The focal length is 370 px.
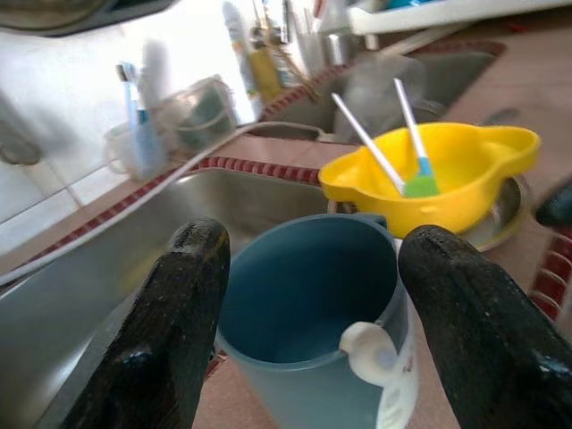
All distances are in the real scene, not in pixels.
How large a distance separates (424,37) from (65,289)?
30.36 inches

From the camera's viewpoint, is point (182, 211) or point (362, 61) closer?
point (182, 211)

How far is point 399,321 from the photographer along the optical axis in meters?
0.128

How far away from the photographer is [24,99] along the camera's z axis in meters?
0.469

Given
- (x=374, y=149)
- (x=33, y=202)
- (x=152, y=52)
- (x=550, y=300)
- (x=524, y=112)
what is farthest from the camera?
(x=152, y=52)

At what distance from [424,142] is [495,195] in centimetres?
7.7

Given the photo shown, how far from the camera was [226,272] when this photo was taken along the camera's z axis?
101 millimetres

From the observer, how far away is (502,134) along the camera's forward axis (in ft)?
0.855

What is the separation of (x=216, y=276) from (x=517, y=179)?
251 millimetres

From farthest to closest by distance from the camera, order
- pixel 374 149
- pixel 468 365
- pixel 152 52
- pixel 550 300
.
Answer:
pixel 152 52
pixel 374 149
pixel 550 300
pixel 468 365

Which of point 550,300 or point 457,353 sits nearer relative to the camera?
point 457,353

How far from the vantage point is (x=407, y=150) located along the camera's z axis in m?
0.306

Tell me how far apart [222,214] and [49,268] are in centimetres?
24.3

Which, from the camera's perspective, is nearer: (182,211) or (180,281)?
(180,281)

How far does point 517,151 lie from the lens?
0.816 feet

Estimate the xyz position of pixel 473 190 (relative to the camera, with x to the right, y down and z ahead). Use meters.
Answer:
(0.117, -0.014, 0.228)

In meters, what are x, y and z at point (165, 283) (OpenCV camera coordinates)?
(-0.023, 0.014, 0.068)

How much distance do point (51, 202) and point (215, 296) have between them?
0.535m

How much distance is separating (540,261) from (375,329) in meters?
0.177

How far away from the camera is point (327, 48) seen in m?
0.808

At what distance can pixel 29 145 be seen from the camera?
0.426 m

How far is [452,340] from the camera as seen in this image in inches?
2.90

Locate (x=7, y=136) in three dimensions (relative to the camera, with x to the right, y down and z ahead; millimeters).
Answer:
(-320, -86, 406)
